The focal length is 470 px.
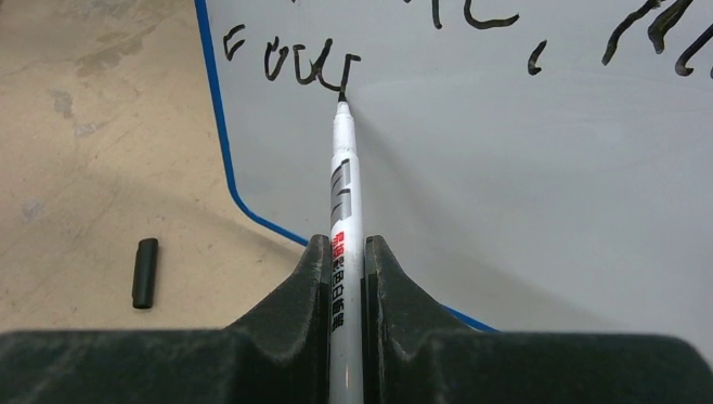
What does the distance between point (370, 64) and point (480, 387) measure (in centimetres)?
15.0

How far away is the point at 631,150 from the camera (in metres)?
0.142

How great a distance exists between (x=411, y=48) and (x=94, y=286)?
0.808 ft

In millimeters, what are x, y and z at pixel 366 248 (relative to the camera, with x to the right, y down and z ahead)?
(3, 14, 138)

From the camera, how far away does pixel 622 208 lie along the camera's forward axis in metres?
0.156

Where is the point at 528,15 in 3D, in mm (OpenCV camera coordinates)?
(49, -53, 134)

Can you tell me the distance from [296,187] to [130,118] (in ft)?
0.617

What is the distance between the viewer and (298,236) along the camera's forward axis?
0.861ft

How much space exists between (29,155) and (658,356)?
41.1 centimetres

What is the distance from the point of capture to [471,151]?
0.172 m

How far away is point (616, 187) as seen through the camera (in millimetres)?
152

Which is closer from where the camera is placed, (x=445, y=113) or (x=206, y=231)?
(x=445, y=113)

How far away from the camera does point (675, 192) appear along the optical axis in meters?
0.144

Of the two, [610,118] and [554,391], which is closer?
[554,391]

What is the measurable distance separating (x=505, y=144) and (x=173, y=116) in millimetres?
265

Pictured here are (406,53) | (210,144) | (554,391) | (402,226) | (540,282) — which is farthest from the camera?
(210,144)

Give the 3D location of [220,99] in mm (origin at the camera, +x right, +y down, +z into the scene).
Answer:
(-65, -49, 224)

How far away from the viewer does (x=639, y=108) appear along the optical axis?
134mm

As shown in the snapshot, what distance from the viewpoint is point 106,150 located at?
33.9 centimetres

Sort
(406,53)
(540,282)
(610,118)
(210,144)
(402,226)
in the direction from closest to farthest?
(610,118) → (406,53) → (540,282) → (402,226) → (210,144)

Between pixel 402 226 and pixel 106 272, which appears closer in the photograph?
pixel 402 226

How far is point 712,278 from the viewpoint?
0.510 feet

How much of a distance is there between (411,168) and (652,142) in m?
0.085
